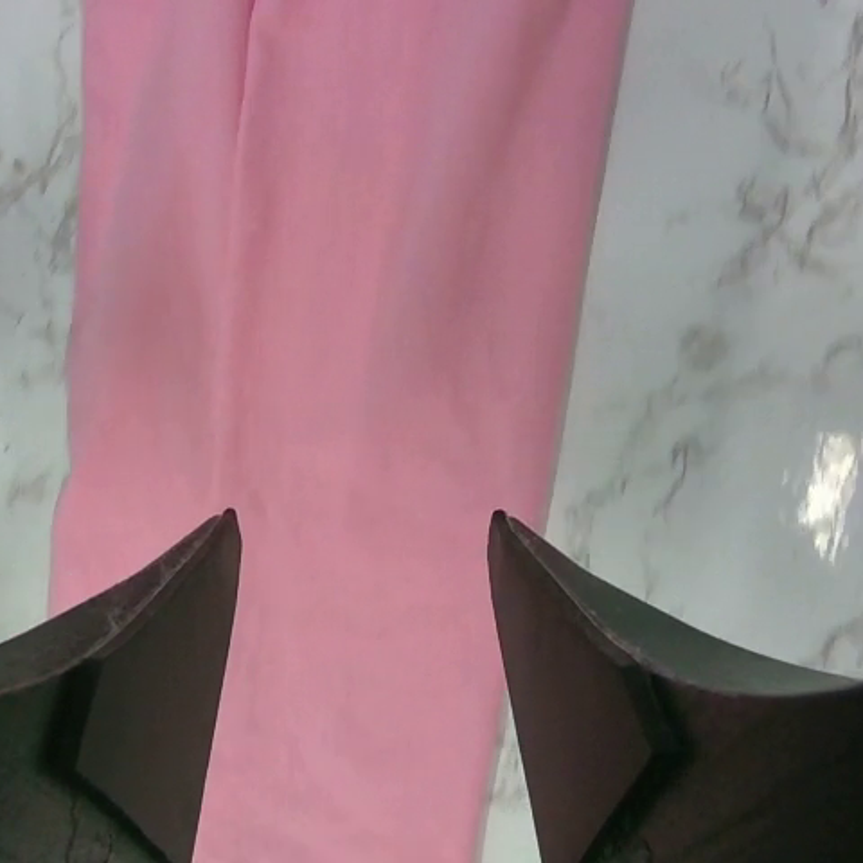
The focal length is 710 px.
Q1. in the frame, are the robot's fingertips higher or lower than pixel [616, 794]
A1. higher

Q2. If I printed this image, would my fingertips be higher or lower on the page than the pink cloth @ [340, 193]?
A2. lower

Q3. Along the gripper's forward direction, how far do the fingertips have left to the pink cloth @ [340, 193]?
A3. roughly 144 mm

